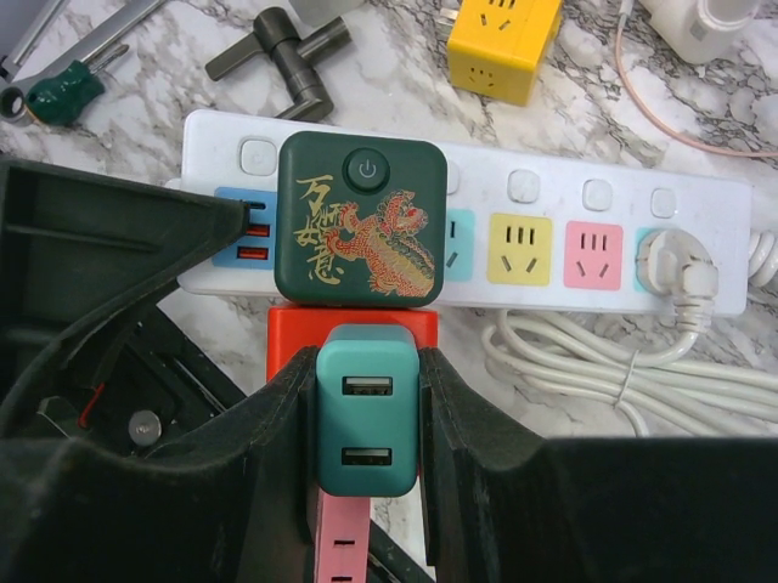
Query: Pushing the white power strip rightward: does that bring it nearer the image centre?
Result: No.
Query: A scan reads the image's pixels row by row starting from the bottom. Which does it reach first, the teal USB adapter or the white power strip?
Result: The teal USB adapter.
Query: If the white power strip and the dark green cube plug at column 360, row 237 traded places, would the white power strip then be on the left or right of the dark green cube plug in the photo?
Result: Left.
